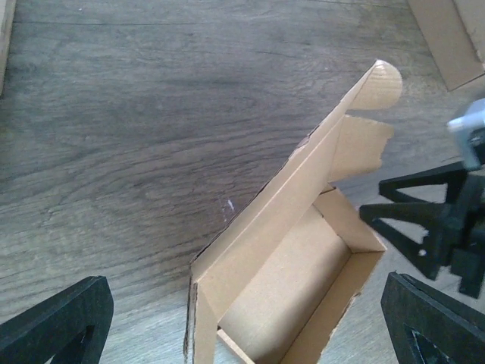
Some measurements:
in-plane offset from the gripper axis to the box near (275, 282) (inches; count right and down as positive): (1.2, 6.0)
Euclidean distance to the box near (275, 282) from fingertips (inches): 9.1
